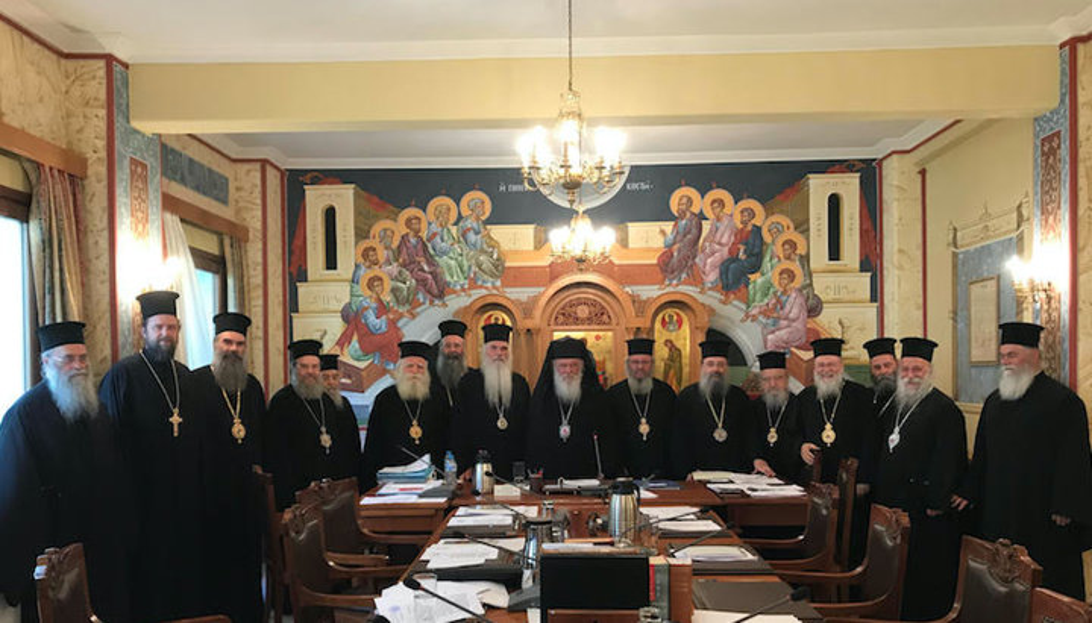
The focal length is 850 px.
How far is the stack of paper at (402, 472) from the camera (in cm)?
525.8
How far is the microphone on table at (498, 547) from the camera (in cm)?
329.3
